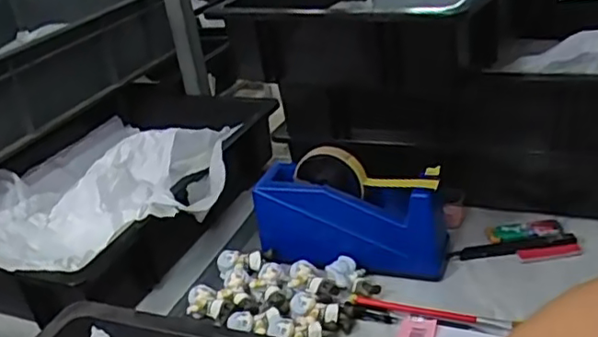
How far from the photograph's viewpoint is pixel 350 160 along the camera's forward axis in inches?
24.12

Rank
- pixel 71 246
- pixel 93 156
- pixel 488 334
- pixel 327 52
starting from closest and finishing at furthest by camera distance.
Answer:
pixel 488 334, pixel 327 52, pixel 71 246, pixel 93 156

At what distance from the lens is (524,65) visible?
56.0 centimetres

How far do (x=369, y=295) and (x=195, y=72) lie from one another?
47.1cm

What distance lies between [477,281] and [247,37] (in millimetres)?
351

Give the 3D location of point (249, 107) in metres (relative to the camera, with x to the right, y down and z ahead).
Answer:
(-0.070, -0.087, 0.859)

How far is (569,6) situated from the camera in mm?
645

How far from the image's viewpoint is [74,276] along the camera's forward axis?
584 mm

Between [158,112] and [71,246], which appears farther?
[158,112]

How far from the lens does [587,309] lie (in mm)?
342

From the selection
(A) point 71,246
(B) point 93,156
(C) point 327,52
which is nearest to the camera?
(C) point 327,52

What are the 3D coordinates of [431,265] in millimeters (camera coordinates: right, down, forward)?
(133, 98, 612)

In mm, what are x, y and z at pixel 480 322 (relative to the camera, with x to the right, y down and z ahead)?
(163, 138, 544)

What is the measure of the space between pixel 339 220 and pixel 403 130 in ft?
0.42

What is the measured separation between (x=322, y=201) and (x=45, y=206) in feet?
1.21

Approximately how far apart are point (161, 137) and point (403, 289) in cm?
32.5

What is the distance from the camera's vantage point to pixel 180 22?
89.3 centimetres

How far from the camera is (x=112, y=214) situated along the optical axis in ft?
2.29

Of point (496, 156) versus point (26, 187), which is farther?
point (26, 187)

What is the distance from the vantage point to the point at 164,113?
3.098ft

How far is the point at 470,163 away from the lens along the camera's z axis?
0.64m

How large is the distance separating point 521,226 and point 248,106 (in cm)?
40.7

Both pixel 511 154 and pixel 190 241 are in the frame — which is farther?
pixel 190 241
